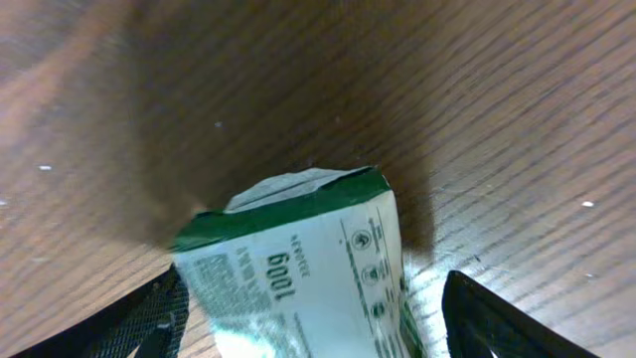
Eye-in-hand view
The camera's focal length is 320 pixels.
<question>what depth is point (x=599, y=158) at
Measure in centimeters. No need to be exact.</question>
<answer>9 cm</answer>
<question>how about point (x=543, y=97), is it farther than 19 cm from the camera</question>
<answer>nope</answer>
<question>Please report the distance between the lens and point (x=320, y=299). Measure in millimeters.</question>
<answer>75 mm</answer>
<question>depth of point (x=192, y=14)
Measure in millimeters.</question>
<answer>87 mm</answer>
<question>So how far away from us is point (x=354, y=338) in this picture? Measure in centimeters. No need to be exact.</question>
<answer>8 cm</answer>
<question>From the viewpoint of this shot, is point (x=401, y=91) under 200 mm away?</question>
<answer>yep</answer>
